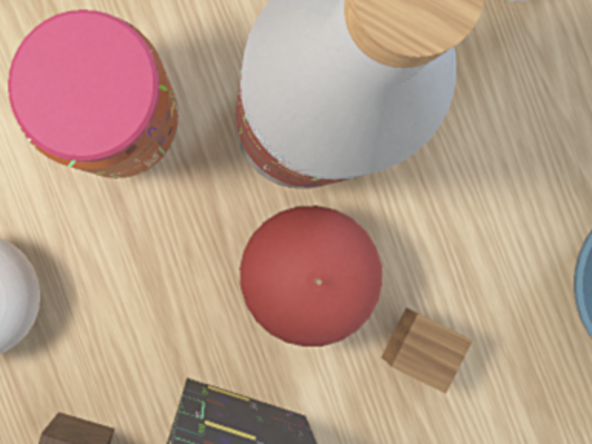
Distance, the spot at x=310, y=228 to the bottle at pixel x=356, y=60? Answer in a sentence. It comes to 22 cm.
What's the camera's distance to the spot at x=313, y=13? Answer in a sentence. Its depth is about 29 cm.
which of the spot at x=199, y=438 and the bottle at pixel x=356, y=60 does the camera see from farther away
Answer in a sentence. I think the spot at x=199, y=438.
